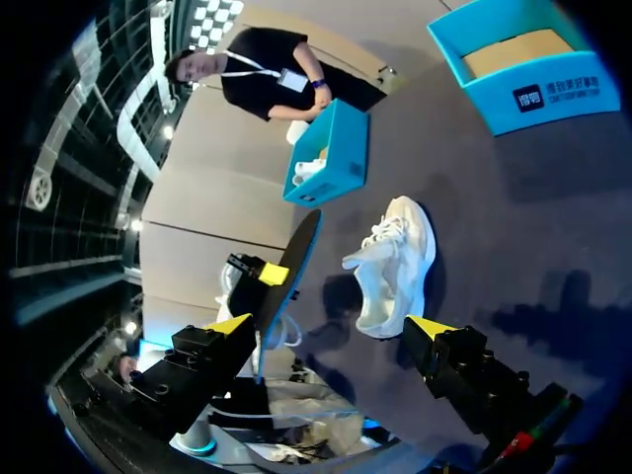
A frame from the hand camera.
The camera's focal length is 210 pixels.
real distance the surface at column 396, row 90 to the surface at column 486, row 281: 25 inches
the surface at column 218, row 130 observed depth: 62 inches
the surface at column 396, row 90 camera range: 21 inches
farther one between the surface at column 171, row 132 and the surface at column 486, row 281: the surface at column 171, row 132
